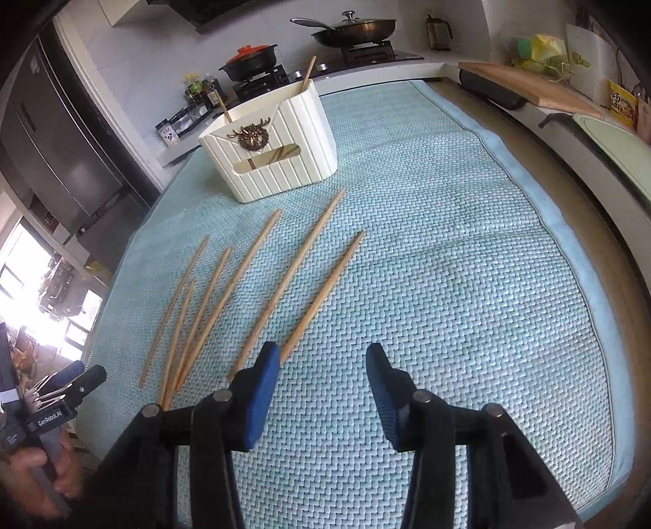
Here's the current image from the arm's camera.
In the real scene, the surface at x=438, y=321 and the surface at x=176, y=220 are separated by 18.4 in, point to point.
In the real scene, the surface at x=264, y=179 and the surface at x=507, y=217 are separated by 12.0 in, point to point.
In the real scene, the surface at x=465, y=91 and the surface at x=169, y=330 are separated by 30.9 in, point to point.
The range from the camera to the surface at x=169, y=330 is 10.3 in.
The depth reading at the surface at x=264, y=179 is 12.5 in.
